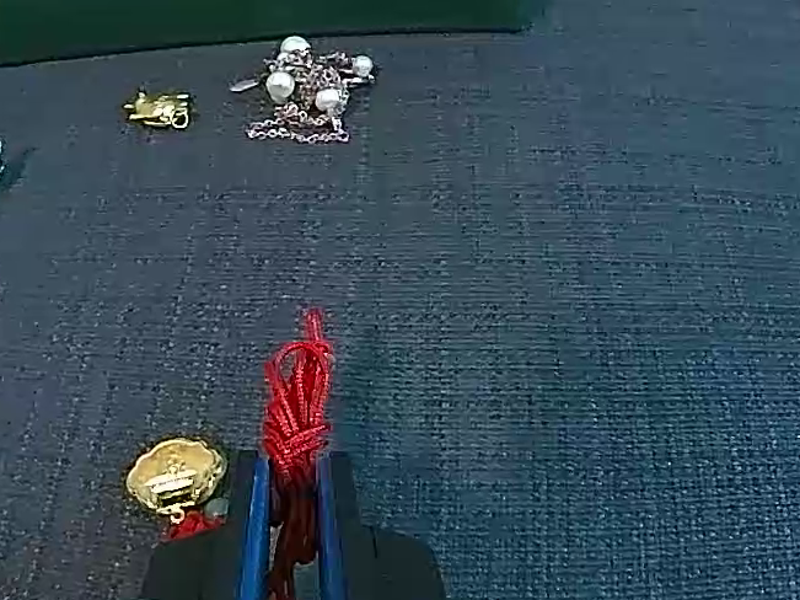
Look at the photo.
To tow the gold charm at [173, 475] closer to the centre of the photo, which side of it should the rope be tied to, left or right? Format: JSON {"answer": "right"}
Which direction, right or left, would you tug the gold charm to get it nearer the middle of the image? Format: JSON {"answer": "right"}
